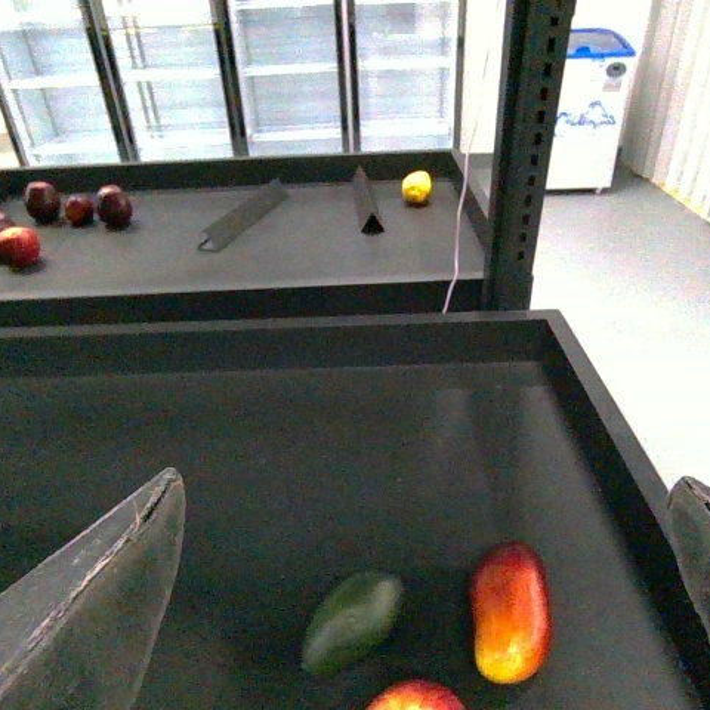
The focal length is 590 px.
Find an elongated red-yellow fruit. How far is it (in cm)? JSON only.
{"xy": [511, 585], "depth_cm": 48.0}
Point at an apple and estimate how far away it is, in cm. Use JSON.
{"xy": [17, 243], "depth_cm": 113.9}
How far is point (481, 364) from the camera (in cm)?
84.1
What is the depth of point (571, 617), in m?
0.505
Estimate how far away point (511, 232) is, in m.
0.773
